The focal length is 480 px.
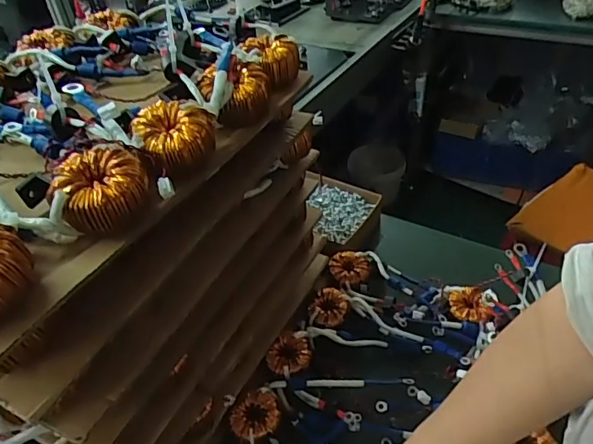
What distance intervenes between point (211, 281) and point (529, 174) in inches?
67.24

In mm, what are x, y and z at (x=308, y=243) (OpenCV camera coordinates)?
(16, 29, 634)

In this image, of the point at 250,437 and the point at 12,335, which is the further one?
the point at 250,437

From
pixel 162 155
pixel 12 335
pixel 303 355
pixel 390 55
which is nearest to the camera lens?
pixel 12 335

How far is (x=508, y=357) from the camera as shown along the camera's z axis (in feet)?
1.20

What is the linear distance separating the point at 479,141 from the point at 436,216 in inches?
12.90

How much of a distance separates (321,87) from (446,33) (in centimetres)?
57.4

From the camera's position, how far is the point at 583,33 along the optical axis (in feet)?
4.70

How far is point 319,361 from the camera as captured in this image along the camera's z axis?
60.0cm

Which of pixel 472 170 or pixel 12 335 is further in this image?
pixel 472 170

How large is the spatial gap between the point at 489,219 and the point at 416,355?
1.42 meters

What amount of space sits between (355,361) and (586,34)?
1352 millimetres

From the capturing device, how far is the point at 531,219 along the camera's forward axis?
122.6 cm

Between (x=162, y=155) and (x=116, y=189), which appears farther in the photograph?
(x=162, y=155)

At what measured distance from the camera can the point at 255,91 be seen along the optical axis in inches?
16.14

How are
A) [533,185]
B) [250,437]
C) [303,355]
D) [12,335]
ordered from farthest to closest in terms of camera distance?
1. [533,185]
2. [303,355]
3. [250,437]
4. [12,335]

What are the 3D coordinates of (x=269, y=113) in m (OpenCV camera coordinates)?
(-0.025, -0.100, 0.443)

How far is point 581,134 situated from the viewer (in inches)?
68.04

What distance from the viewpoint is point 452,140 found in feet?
5.95

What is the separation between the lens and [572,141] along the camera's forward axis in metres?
1.75

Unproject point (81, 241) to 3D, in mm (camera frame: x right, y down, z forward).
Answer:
(-147, 13, 328)

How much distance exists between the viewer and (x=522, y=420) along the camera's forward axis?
35.9 centimetres

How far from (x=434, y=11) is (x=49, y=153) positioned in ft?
4.79
